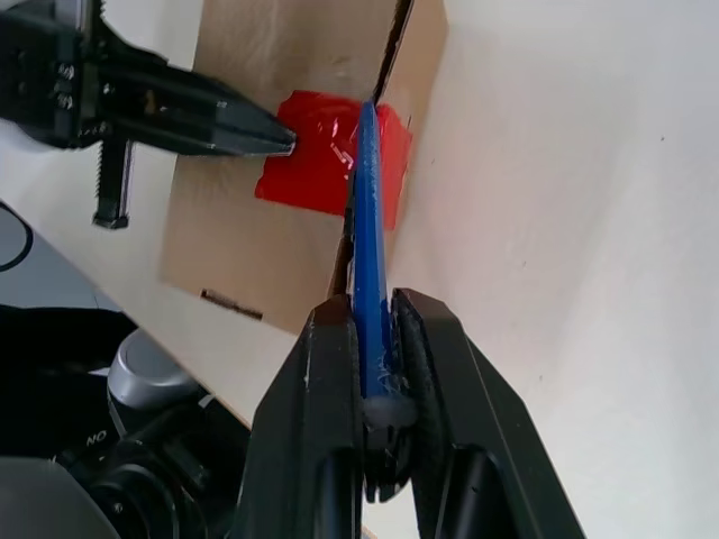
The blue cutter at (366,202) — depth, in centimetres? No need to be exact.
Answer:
Around 11 centimetres
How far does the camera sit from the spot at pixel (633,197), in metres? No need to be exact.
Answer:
Around 0.18 metres
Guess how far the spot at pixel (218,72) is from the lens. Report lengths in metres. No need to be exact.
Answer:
Around 0.18 metres
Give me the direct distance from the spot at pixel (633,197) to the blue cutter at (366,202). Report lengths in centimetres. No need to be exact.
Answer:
Around 13 centimetres
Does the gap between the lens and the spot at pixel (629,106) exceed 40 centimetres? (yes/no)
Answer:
No
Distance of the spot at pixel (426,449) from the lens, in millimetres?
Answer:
Around 63 millimetres
